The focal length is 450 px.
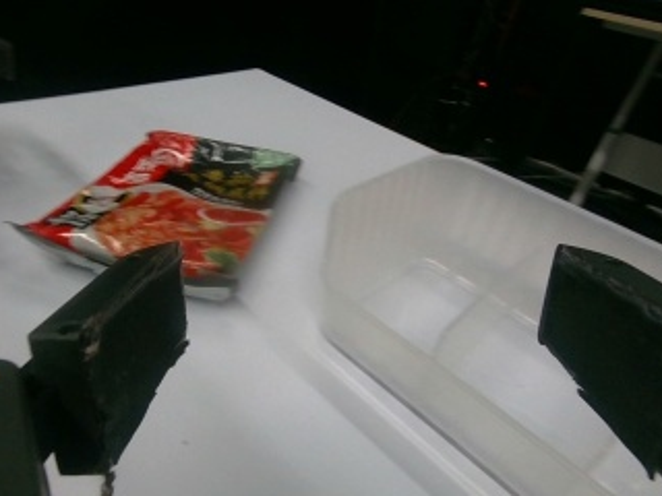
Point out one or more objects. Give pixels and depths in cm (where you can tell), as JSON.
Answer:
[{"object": "tub", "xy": [503, 311]}, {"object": "packet", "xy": [170, 201], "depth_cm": 33.3}]

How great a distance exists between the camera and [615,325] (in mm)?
78

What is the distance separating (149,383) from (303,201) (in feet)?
1.17

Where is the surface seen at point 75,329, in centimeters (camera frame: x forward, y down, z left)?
(6.1, 1.1, 3.5)

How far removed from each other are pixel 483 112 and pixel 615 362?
227.8 cm

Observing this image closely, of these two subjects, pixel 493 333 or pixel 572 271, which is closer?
pixel 572 271

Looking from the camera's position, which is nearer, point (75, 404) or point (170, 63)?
point (75, 404)

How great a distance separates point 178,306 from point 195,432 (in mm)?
170

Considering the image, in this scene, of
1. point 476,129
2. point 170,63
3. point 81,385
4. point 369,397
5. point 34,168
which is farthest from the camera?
point 476,129

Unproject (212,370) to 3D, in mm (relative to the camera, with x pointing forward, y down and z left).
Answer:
(261, 72, 70)

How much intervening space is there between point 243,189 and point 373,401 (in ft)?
0.71

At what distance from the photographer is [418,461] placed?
0.23 metres

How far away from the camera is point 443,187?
33.4 cm

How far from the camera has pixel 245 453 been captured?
225mm

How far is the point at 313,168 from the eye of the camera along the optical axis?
0.48 m

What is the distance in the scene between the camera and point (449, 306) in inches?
13.27

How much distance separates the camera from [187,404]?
0.794 ft

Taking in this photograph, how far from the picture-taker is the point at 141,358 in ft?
0.24
